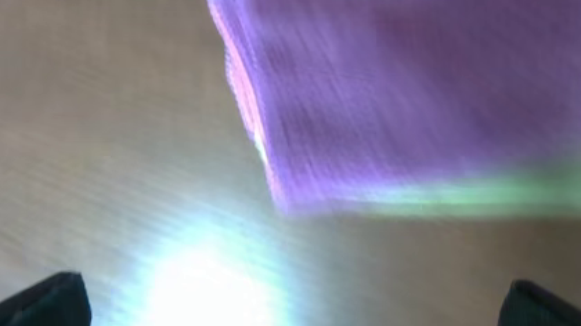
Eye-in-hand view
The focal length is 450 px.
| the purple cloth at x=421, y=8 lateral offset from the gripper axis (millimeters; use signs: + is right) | 61 |
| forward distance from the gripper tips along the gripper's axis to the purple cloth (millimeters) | 145 |
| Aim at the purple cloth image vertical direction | up |
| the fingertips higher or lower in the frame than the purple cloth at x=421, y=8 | lower |
